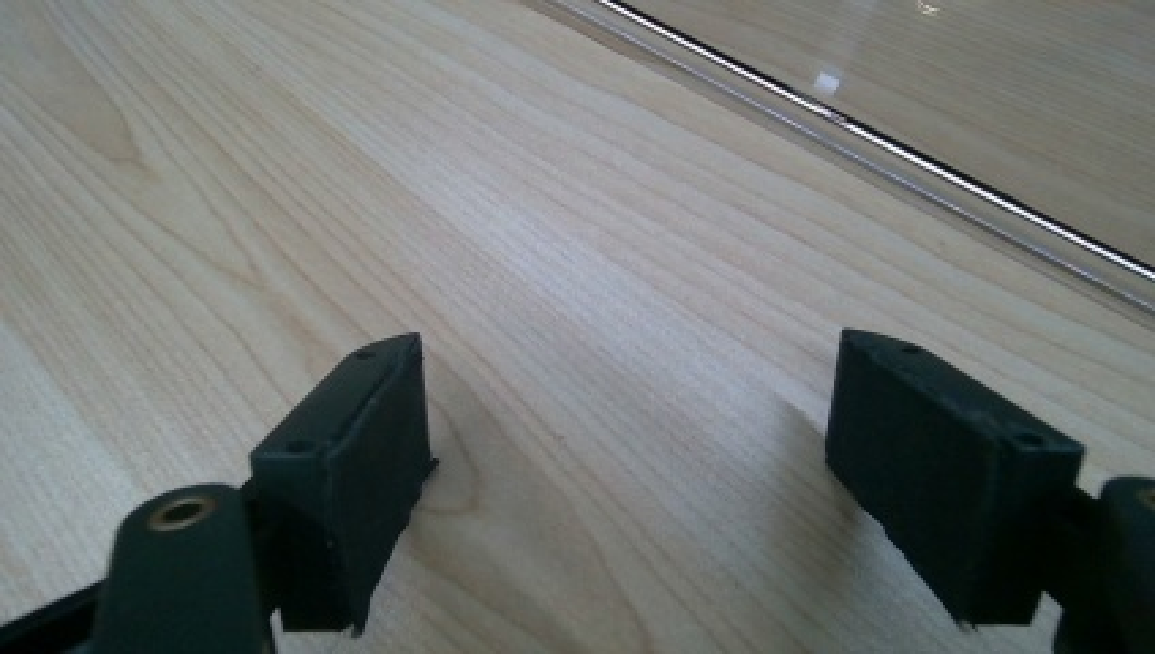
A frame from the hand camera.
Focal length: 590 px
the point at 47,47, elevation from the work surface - 0.0 cm
